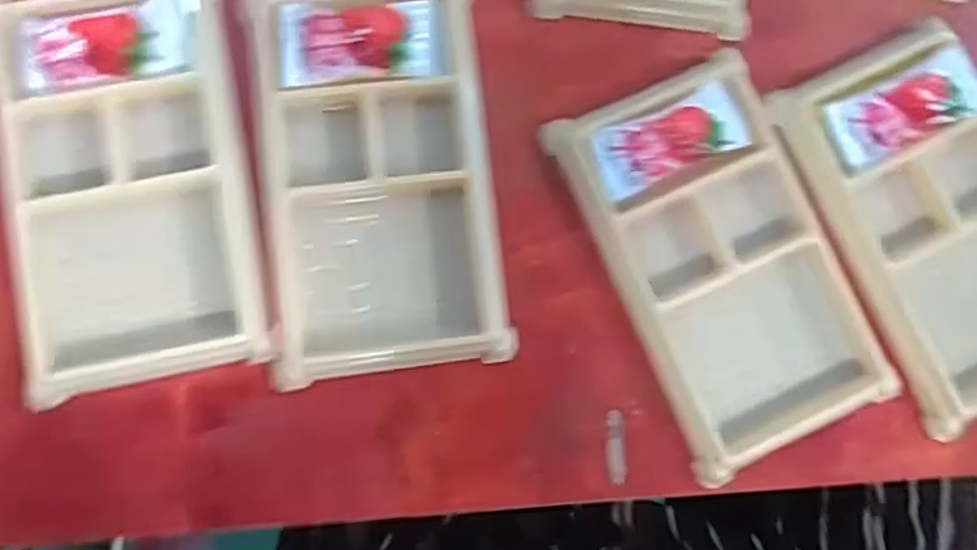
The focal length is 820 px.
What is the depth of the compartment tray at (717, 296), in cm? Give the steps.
Edge pixels: (639, 90), (799, 439)
Real size ≈ 13.7 cm
Size in the image = √((799 - 639)² + (439 - 90)²) = 384 px
Distance = focal length · real size / size in the image = 820 · 13.7 / 384 = 29.3 cm
